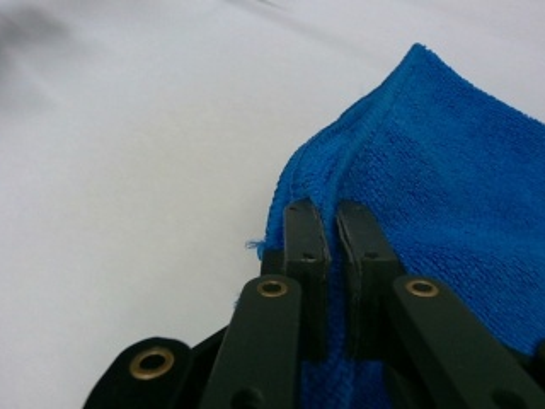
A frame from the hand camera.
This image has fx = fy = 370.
What's the spatial distance between the blue towel near [476, 212] and the point at [149, 201]? around 6.4 inches
How much extra distance from the camera does the point at [155, 125] have compared with the blue towel near [476, 212]? around 4.4 inches
closest to cam between the point at [315, 89] and the point at [91, 290]? the point at [91, 290]
